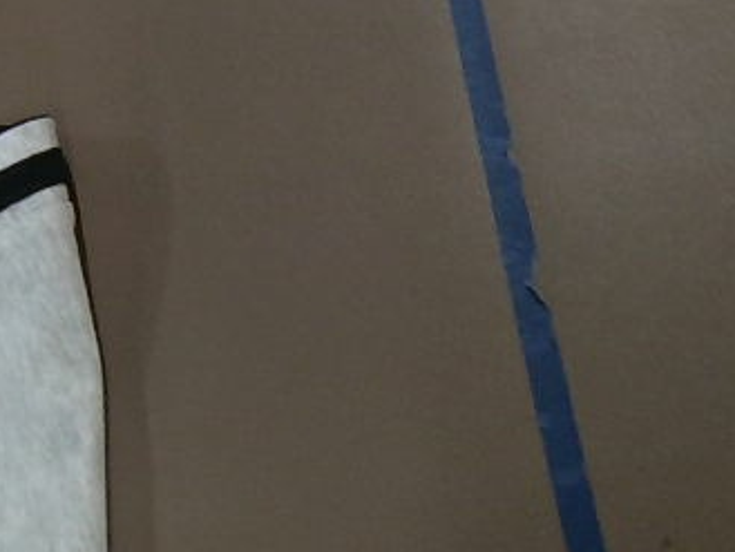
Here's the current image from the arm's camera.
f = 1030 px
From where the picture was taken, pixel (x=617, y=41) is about 12.4 inches away.
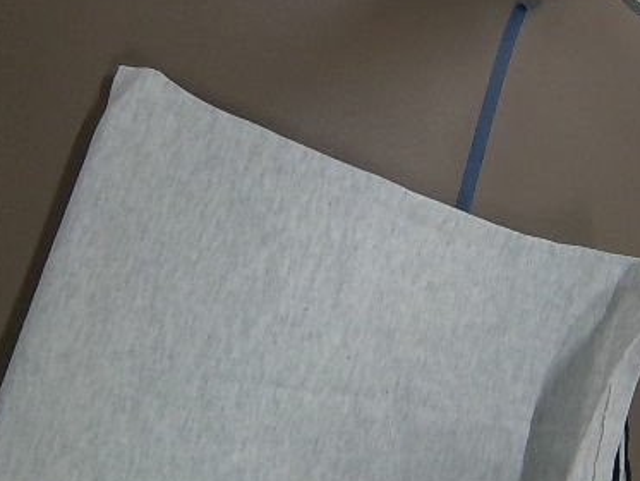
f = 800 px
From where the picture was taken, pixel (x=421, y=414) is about 15.7 inches away.
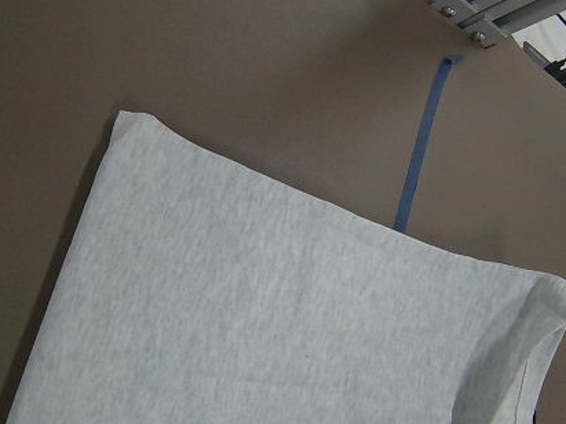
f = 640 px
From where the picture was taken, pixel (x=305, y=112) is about 15.3 inches away.
